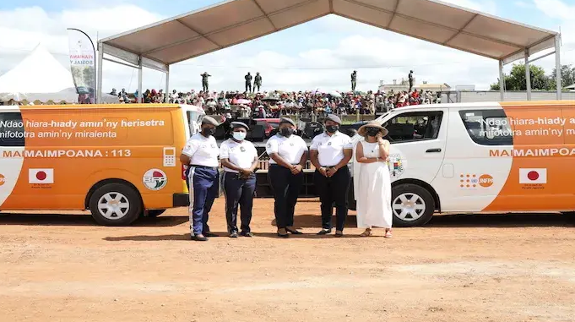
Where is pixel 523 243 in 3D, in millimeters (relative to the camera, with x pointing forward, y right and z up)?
(9385, 2976, -1044)

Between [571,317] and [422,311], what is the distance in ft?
3.70

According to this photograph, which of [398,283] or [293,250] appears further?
[293,250]

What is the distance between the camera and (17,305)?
626 cm

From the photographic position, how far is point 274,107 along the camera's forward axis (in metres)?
28.3

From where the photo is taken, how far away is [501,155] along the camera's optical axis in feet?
35.2

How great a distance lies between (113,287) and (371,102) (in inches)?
978

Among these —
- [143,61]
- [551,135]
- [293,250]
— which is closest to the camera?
[293,250]

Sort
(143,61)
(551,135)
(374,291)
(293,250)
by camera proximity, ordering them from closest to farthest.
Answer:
1. (374,291)
2. (293,250)
3. (551,135)
4. (143,61)

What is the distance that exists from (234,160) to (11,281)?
3355 millimetres

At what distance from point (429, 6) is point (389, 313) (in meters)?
10.6

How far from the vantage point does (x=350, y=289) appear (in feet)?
22.2

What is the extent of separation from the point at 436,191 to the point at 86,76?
13830 millimetres

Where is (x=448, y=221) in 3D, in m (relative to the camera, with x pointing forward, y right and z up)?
(11.58, 2.52, -0.95)

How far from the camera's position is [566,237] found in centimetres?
990

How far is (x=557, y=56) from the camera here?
1469 cm

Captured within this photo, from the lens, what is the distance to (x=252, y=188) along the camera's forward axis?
994 cm

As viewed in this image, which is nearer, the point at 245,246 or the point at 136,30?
the point at 245,246

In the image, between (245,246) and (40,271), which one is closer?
(40,271)

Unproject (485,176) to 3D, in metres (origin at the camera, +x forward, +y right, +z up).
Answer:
(10.72, 2.86, -0.22)

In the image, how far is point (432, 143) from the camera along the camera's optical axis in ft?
35.3

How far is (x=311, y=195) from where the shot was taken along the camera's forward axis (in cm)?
1533

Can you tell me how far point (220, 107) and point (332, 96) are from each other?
882 cm
